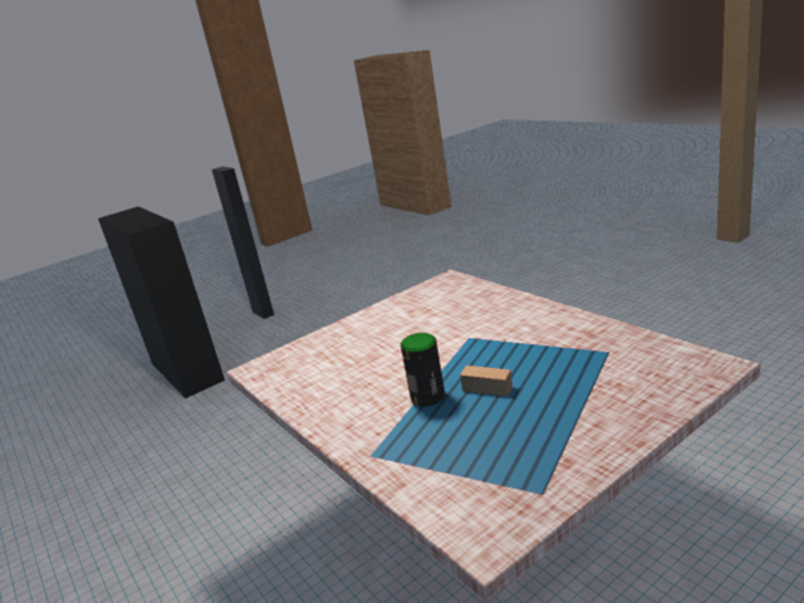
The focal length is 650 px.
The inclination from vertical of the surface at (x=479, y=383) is 1 degree.
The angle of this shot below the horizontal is 24 degrees.
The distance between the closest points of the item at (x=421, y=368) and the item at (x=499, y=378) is 3.2 cm.
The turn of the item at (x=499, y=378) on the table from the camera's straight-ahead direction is 59 degrees.
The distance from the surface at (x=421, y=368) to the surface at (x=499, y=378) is 14.1 cm.
